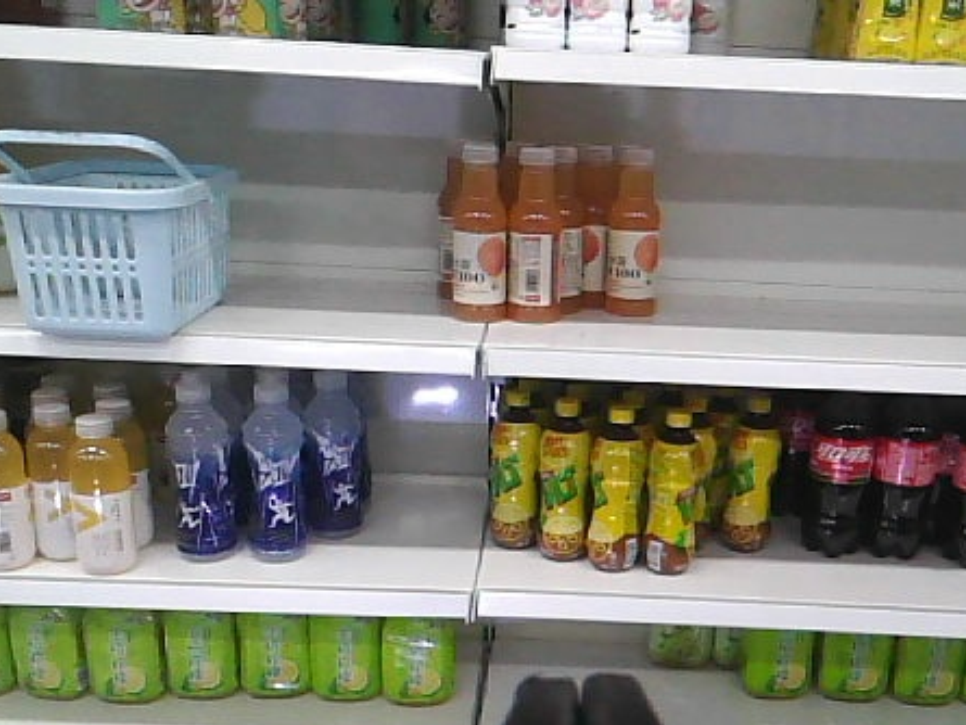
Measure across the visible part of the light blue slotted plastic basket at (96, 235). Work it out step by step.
Physical size ≈ 24.3 cm
Edges: (5, 231), (226, 242)
Size in the image = √((226 - 5)² + (242 - 231)²) = 221 px
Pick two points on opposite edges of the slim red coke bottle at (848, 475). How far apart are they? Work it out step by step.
Physical size ≈ 7.6 cm
Edges: (809, 470), (870, 478)
Size in the image = √((870 - 809)² + (478 - 470)²) = 62 px
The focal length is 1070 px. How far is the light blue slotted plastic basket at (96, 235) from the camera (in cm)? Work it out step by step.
Distance = focal length × physical size / size in the image = 1070 × 24.3 / 221 = 117.7 cm
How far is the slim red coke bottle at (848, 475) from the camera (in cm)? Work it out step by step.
Distance = focal length × physical size / size in the image = 1070 × 7.6 / 62 = 131.2 cm
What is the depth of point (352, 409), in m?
1.375
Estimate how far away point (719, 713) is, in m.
1.502
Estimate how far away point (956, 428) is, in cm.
137.8
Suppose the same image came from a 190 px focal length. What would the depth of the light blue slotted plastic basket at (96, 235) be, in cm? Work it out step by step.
Distance = focal length × physical size / size in the image = 190 × 24.3 / 221 = 20.9 cm
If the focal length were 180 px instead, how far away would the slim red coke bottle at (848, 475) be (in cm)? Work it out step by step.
Distance = focal length × physical size / size in the image = 180 × 7.6 / 62 = 22.1 cm
